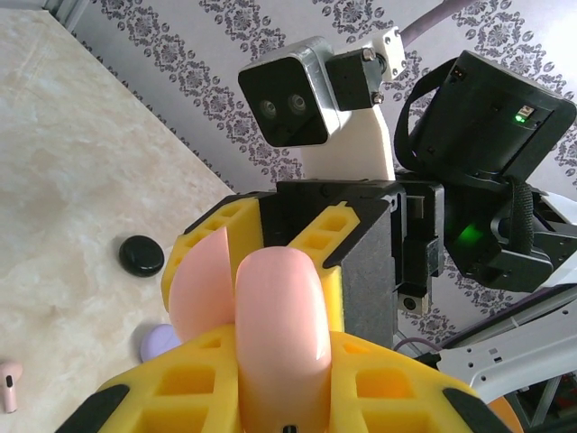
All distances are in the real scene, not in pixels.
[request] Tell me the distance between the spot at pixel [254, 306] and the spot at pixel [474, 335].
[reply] 83.5 centimeters.
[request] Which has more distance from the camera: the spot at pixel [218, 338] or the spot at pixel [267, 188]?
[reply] The spot at pixel [267, 188].
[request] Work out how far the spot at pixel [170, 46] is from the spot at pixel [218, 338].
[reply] 65.5 centimeters.
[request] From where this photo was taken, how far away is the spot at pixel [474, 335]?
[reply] 75.6 centimeters.
